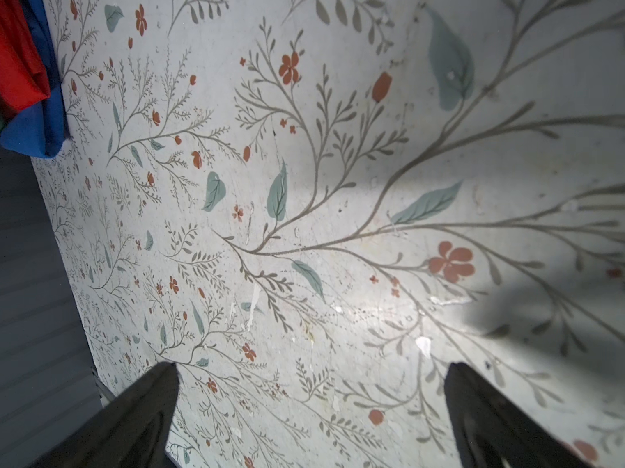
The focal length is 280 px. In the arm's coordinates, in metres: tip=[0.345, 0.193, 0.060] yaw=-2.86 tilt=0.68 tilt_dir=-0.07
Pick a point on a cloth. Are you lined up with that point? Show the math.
Cloth: at (35, 134)
Going straight down, the gripper lands at: (372, 310)
Offset right in the picture ≈ -0.396 m
Offset up in the picture ≈ 0.084 m
Picture right, in the arm's axes = (cos(yaw), sin(yaw)) = (cos(-2.86), sin(-2.86)) = (-0.961, -0.278)
Picture up, in the arm's axes = (-sin(yaw), cos(yaw)) = (0.278, -0.961)
Move = offset right × picture right + offset up × picture up = -0.396 × (-0.961, -0.278) + 0.084 × (0.278, -0.961) = (0.404, 0.029) m
New position = tip + move = (0.345, 0.193) + (0.404, 0.029) = (0.749, 0.222) m
Length of the move = √(0.404² + 0.029²) = 0.405 m
Lined up (within 0.02 m)? 0.405 ≥ 0.02, so no
